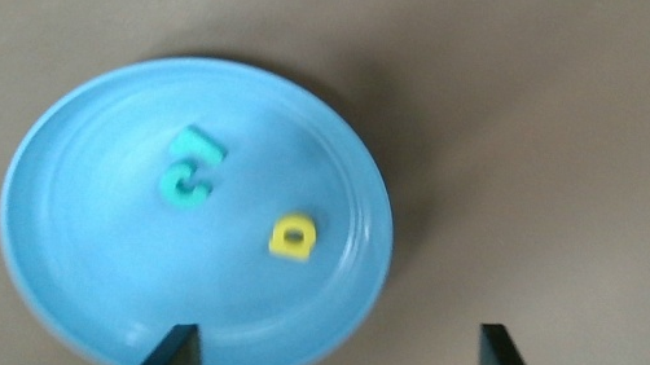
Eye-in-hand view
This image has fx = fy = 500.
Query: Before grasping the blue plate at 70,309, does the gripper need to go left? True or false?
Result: True
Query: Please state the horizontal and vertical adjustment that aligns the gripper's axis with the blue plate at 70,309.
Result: Left: 6.2 inches / down: 1.5 inches
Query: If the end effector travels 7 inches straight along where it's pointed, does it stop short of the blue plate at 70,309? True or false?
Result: False
